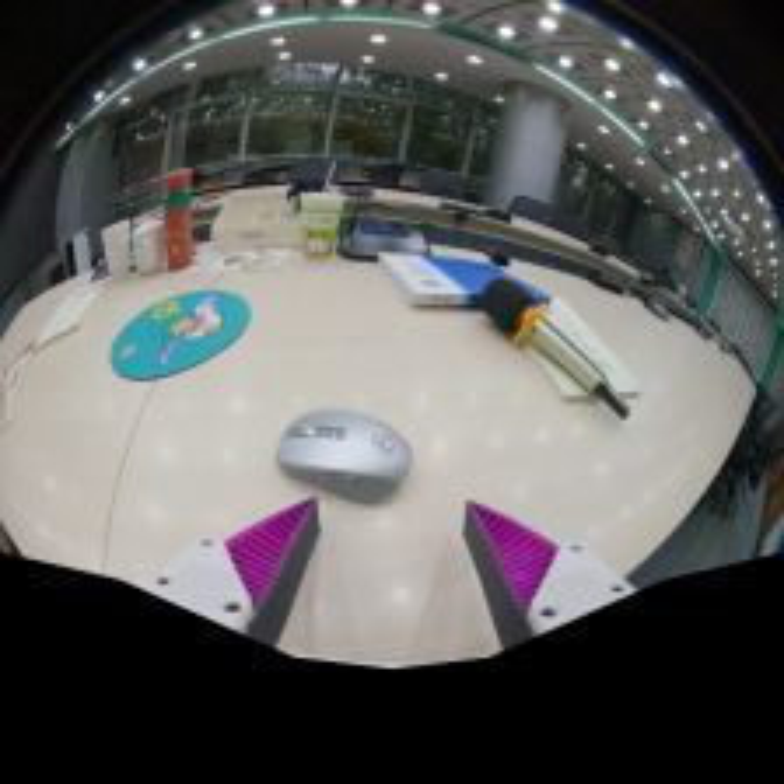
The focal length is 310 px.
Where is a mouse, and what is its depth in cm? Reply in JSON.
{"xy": [351, 456], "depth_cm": 20.2}
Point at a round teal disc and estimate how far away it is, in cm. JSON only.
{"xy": [173, 337], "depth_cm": 31.4}
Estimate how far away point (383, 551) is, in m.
0.185
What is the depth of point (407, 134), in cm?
389.3
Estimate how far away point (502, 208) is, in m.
3.389
